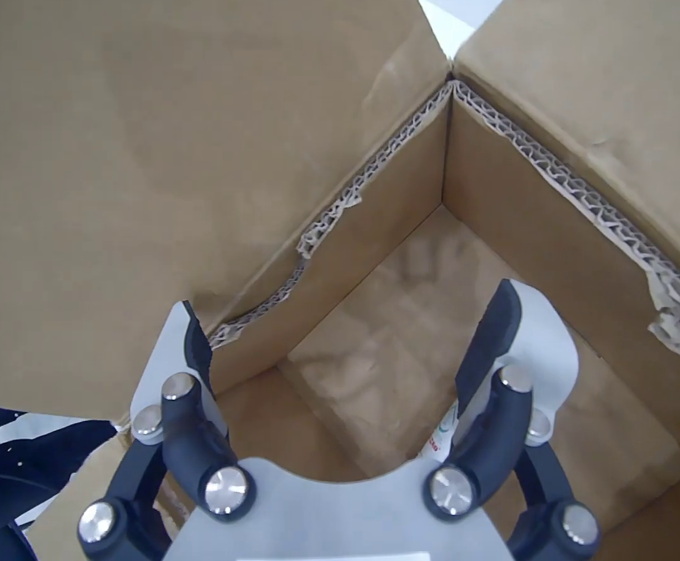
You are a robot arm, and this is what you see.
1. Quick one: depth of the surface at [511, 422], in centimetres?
Roughly 6.8 centimetres from the viewpoint.
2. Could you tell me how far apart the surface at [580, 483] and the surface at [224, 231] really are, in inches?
That's roughly 12.3 inches.
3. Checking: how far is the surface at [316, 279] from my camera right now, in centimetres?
Maybe 19.1 centimetres.
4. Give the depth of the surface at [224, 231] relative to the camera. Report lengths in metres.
The camera is 0.124 metres from the surface at [224, 231].
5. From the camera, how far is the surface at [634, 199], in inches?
Close to 3.4 inches.
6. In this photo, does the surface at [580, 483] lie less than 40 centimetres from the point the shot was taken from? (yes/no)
Yes.
